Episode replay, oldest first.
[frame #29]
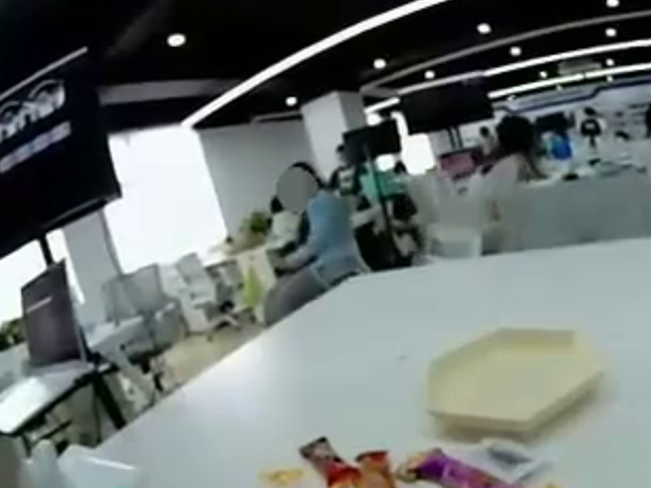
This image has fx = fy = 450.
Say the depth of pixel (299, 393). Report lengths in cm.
Estimated at 66.6 cm.
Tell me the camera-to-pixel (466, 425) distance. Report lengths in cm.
Pixel (466, 425) sits about 41.2 cm away.
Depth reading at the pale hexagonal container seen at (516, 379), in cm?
Maybe 47.7 cm.
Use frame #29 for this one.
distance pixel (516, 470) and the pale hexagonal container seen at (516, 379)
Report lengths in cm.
Roughly 17.1 cm in a straight line.
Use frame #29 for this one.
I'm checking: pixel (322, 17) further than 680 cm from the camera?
No.
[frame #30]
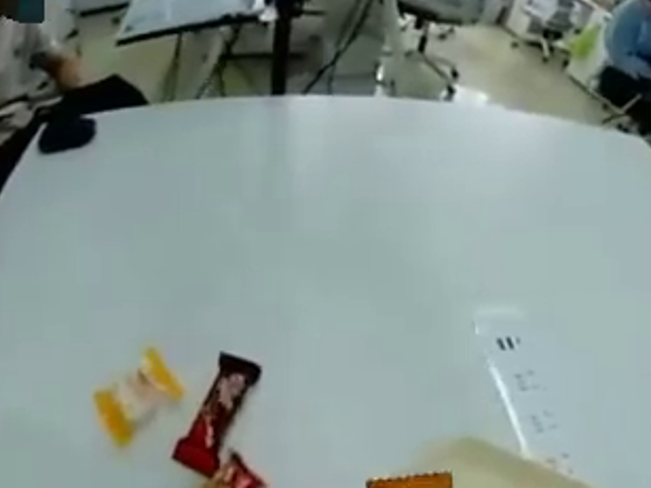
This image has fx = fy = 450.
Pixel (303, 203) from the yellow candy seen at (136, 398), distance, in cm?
About 28.0 cm apart.
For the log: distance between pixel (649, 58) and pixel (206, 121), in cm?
It comes to 207.2 cm.
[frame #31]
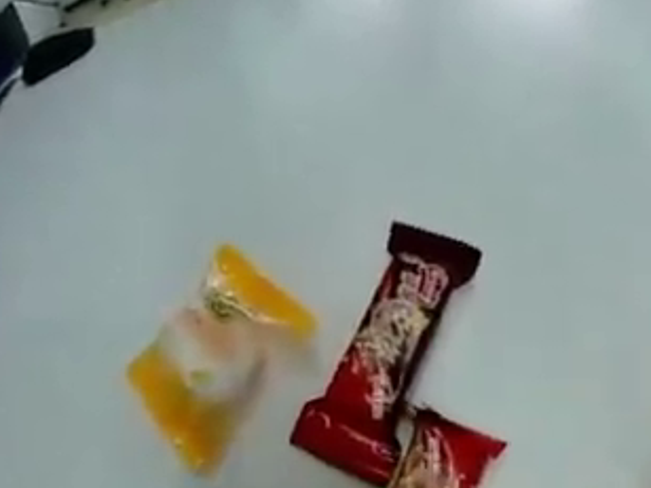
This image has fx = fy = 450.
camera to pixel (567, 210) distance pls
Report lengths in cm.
It's roughly 18.9 cm from the lens.
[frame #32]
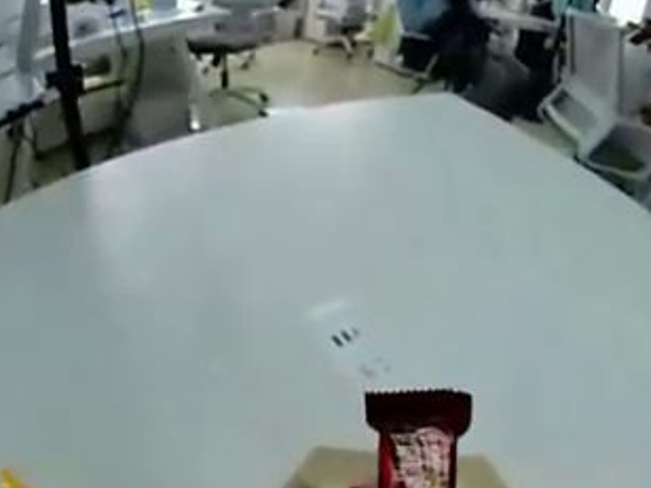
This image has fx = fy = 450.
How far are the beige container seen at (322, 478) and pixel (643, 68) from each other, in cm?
Just about 169.3 cm.
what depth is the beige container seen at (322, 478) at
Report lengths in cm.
26.2 cm or so.
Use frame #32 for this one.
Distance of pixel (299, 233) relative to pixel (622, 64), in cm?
It comes to 140.7 cm.
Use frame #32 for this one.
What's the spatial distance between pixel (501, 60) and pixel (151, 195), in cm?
Estimated: 203.2 cm.
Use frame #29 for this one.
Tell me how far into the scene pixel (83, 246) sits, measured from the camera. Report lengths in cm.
Close to 449.0 cm.
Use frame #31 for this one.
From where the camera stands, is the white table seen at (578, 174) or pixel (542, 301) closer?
The nearer one is pixel (542, 301).
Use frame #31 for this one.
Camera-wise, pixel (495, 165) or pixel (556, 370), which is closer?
Pixel (556, 370) sits closer.
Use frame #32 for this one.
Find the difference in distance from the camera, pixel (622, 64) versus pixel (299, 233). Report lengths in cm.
Close to 71.9 cm.
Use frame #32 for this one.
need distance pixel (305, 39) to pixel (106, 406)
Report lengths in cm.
It's about 472.8 cm.
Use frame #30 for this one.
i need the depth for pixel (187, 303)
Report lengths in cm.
About 39.4 cm.
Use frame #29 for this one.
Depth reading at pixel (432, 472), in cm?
Estimated at 36.3 cm.
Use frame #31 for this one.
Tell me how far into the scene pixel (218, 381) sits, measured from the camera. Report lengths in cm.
Roughly 14.8 cm from the viewpoint.
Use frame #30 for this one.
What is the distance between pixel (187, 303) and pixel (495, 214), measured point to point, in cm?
roughly 36.8 cm
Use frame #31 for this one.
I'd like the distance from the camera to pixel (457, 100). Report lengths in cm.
It's 24.9 cm away.
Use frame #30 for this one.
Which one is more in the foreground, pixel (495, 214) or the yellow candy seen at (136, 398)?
The nearer one is the yellow candy seen at (136, 398).
